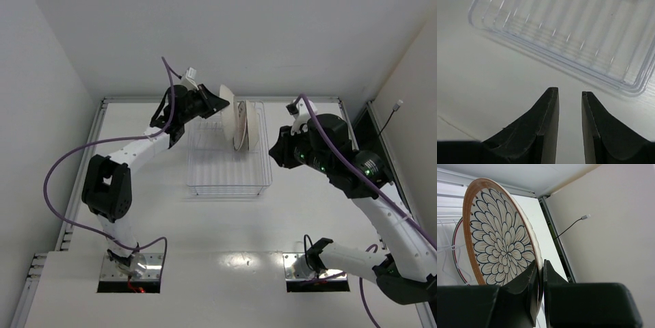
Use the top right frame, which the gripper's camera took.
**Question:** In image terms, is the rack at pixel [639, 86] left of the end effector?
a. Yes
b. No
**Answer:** b.

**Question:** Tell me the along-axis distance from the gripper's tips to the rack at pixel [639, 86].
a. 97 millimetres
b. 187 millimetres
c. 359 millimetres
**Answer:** b.

